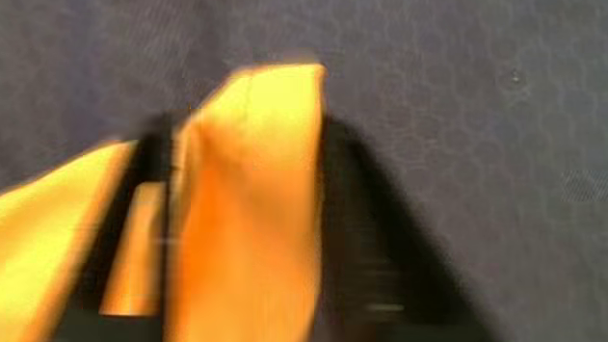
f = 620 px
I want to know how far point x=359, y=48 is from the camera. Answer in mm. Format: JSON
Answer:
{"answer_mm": 177}
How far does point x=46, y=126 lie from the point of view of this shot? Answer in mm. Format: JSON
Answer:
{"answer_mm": 185}
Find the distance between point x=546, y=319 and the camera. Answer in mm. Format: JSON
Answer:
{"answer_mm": 181}
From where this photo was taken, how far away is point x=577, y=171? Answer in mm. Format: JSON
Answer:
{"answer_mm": 176}
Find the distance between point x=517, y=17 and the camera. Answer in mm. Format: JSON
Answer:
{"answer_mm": 175}
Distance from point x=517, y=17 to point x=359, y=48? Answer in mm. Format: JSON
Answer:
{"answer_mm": 42}
